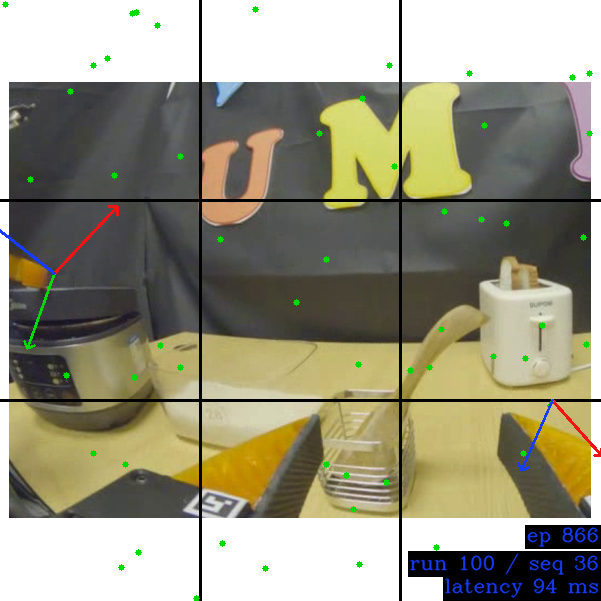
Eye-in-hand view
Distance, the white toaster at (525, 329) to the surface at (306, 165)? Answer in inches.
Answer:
They're about 26.5 in apart.
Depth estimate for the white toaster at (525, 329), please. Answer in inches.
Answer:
Somewhere near 16.6 in.
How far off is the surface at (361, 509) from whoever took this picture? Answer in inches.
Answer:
10.4 in or so.
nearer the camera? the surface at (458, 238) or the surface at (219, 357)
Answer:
The surface at (458, 238) is closer.
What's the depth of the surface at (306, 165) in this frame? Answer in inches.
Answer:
Maybe 33.2 in.
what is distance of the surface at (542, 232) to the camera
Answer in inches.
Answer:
It's roughly 21.6 in from the lens.
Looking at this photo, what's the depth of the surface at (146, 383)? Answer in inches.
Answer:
It's about 20.9 in away.
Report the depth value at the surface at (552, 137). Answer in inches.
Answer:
The surface at (552, 137) sits about 19.0 in away.
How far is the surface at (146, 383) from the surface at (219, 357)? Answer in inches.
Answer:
Somewhere around 11.0 in.
